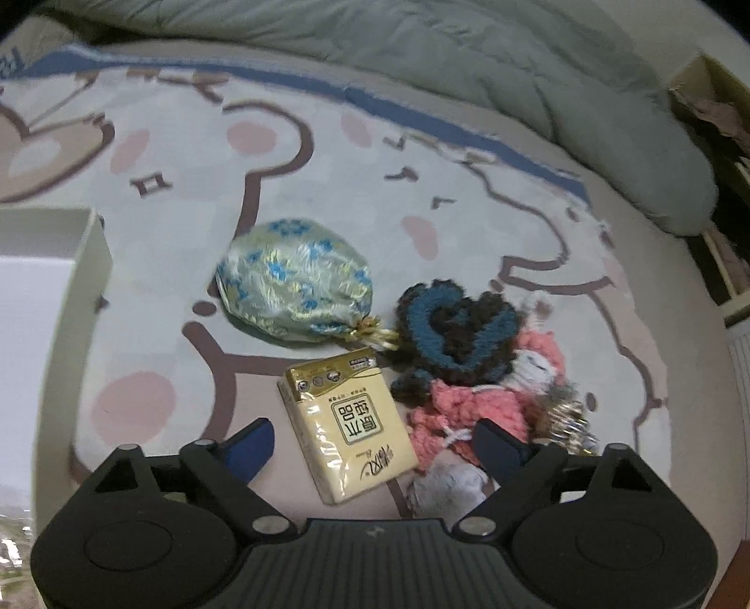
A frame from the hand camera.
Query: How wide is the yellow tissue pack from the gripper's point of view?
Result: 54 mm.
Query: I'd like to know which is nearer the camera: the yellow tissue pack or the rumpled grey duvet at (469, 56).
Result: The yellow tissue pack.
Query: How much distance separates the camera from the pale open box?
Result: 139 mm.
